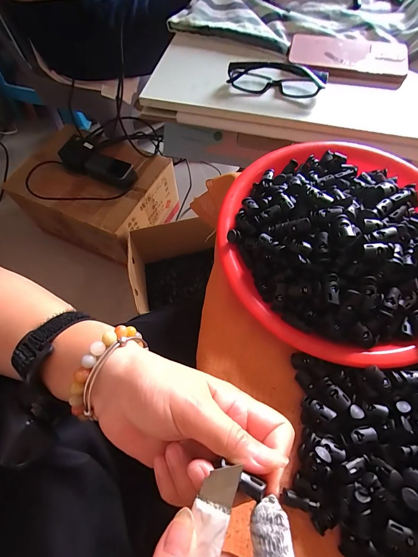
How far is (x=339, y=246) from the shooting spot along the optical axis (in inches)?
9.81

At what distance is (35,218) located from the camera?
83.2 cm

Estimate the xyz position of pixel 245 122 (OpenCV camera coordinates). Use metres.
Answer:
(0.051, -0.217, 0.401)

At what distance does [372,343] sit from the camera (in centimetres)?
24.9

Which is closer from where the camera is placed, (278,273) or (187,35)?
(278,273)

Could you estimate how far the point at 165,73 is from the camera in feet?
1.55

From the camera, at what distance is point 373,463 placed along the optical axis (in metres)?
0.22

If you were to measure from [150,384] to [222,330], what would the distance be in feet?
0.39

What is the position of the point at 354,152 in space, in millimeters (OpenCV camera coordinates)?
(177, -153, 350)

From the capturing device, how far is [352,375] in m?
0.25

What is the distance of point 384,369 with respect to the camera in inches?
9.59

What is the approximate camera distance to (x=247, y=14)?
1.553 ft

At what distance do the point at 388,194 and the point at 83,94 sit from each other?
0.80 meters

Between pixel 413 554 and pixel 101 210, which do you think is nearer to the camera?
pixel 413 554

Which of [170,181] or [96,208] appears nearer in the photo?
[96,208]

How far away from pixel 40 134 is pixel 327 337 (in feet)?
4.38

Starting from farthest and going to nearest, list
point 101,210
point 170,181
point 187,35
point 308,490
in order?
point 170,181 → point 101,210 → point 187,35 → point 308,490

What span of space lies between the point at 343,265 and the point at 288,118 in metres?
0.24

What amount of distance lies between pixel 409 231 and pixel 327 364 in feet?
0.48

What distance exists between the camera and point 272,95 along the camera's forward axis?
40.9cm

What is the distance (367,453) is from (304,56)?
0.51 meters

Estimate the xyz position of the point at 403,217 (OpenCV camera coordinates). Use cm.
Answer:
(19.8, -6.2, 29.4)

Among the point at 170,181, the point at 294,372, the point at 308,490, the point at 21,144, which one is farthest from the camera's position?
the point at 21,144
